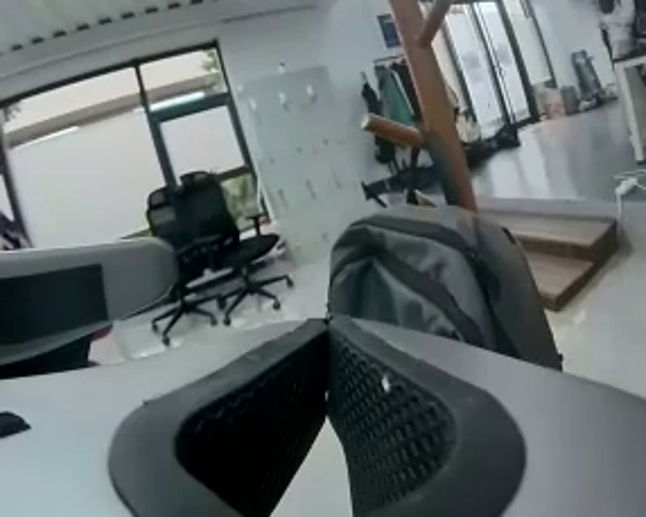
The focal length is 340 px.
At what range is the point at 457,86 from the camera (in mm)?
4246

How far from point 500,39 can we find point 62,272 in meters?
6.22

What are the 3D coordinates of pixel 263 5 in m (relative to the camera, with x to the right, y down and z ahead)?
(-0.669, -2.674, 2.955)

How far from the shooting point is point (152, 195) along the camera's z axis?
9.200ft

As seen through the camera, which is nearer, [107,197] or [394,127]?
[394,127]

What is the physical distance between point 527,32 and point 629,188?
16.051 ft

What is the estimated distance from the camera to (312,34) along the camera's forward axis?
330.8cm

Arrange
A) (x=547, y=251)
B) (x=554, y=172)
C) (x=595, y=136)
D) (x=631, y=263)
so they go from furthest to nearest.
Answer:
(x=595, y=136), (x=554, y=172), (x=547, y=251), (x=631, y=263)

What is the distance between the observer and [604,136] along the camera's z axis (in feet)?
9.06

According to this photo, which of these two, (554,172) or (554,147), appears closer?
(554,172)

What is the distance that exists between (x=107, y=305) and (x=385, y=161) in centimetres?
388.6

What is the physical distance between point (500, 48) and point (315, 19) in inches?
127.78

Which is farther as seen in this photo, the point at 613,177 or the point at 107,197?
the point at 107,197

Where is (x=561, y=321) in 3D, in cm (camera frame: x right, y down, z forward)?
(108.1, 34.6, 144.2)

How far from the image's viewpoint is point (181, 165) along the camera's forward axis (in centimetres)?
341.9

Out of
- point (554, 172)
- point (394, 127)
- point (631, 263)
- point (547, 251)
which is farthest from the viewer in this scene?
point (554, 172)

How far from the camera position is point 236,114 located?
3.46m

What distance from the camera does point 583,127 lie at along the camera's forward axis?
342.2cm

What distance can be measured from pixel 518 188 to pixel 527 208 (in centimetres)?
33.3

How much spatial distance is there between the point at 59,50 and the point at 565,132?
5817 mm

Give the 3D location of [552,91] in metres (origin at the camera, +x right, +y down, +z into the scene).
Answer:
(3.823, -2.503, 4.489)

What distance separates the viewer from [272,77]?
113.24 inches

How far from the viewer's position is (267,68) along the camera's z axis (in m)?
3.26
